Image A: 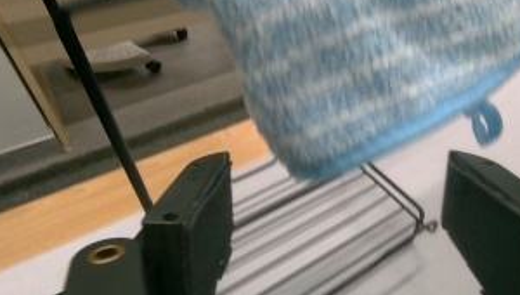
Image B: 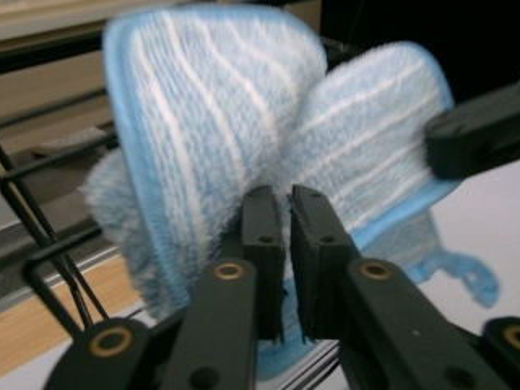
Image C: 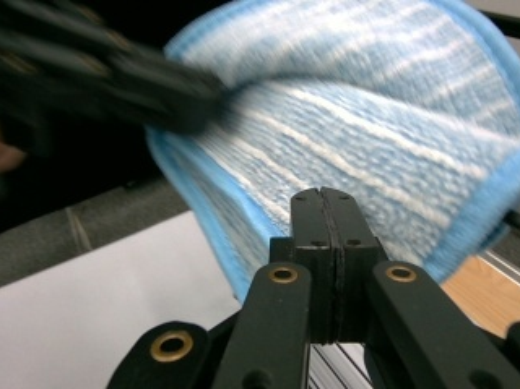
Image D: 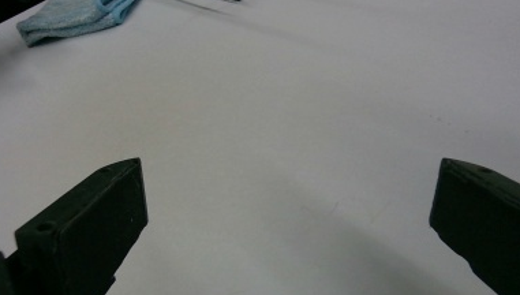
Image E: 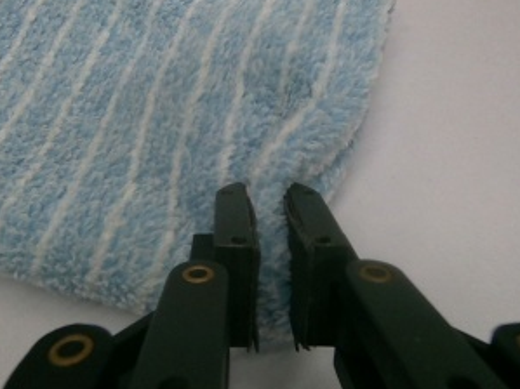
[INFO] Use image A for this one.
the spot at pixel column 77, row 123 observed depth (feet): 5
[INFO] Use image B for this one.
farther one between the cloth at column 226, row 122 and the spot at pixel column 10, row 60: spot at pixel column 10, row 60
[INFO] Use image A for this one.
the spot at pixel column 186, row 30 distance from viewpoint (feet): 7
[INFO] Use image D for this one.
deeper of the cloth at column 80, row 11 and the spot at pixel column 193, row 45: cloth at column 80, row 11
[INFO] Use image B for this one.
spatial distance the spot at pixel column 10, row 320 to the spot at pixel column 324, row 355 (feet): 1
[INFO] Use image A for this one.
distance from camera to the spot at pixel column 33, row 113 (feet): 4
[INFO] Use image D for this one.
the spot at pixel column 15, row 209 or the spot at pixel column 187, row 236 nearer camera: spot at pixel column 187, row 236
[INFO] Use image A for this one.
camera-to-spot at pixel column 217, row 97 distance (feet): 5
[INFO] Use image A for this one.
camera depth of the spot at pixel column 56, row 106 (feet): 5
